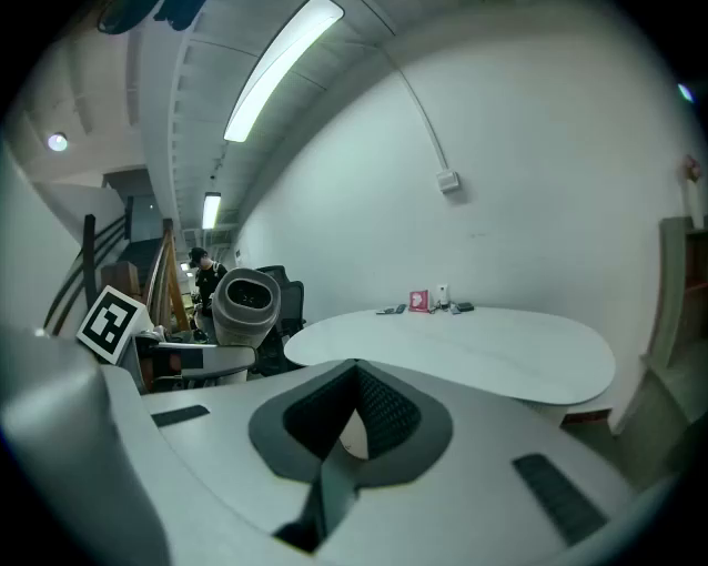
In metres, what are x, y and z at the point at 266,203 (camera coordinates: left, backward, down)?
(1.091, -1.845, -0.991)

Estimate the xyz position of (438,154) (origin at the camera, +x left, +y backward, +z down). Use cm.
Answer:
(-39.6, -61.7, -59.8)

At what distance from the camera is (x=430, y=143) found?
0.63 m

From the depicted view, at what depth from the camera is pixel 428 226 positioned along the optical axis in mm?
742

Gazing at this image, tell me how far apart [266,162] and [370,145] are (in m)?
1.67

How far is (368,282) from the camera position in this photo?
3.459ft

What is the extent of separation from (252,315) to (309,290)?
1.42m

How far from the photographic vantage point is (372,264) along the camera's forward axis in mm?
1010

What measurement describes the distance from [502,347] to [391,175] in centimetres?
90.2

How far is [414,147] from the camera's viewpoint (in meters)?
0.68

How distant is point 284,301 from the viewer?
3.901ft

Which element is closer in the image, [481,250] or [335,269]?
[481,250]

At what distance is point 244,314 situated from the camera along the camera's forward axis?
0.460ft

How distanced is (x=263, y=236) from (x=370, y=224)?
1.74 metres

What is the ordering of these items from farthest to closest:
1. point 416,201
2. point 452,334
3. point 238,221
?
point 238,221
point 416,201
point 452,334

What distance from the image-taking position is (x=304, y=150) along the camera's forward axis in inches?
47.59

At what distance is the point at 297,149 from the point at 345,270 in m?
1.25

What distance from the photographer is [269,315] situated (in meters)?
0.15

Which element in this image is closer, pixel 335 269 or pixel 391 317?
pixel 391 317

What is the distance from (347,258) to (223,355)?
1030mm

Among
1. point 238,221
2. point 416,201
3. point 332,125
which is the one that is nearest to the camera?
point 416,201

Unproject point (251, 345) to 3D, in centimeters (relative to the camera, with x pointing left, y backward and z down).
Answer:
(11.7, -16.8, 7.2)

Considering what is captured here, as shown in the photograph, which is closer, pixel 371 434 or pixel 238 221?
pixel 371 434
